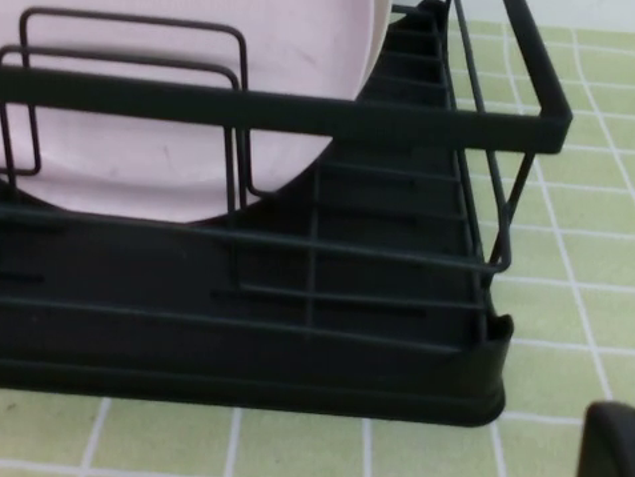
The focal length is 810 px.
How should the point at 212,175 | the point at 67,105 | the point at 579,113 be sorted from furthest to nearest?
the point at 579,113, the point at 212,175, the point at 67,105

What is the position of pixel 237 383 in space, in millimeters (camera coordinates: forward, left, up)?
(310, 31, -56)

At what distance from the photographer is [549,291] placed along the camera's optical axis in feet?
1.240

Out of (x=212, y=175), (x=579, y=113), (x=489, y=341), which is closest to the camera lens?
(x=489, y=341)

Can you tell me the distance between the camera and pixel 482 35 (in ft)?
1.810

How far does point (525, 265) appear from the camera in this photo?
1.276 ft

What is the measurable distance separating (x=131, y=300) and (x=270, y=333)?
64 millimetres

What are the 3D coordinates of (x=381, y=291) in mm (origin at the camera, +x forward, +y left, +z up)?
(347, -28, -23)

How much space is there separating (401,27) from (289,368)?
28.2 cm

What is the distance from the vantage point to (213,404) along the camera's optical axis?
0.314 meters

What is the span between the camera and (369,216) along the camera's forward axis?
0.384 m

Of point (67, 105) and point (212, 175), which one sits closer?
point (67, 105)

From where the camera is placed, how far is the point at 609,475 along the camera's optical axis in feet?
0.334

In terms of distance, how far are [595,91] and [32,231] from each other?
0.353m

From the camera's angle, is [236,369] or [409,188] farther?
[409,188]

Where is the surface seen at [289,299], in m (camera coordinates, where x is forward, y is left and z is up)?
(0.341, 0.012, -0.026)

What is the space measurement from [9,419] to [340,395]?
0.123 m

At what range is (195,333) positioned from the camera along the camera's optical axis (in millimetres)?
319

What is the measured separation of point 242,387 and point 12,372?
88mm

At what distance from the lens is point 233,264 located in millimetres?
348

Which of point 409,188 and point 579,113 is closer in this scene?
point 409,188

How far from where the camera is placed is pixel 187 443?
0.300 meters
